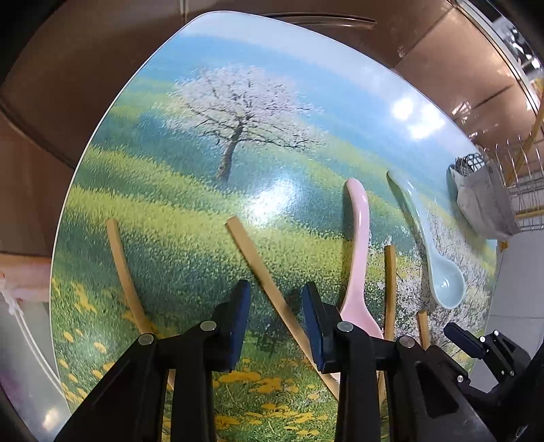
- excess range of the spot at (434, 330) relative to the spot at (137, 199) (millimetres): 46
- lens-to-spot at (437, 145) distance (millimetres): 202
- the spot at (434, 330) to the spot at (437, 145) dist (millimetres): 233
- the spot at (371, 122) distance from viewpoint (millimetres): 173
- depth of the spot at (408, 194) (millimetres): 159
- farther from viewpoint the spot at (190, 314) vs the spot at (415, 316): spot at (415, 316)
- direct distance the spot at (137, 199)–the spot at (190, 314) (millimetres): 84
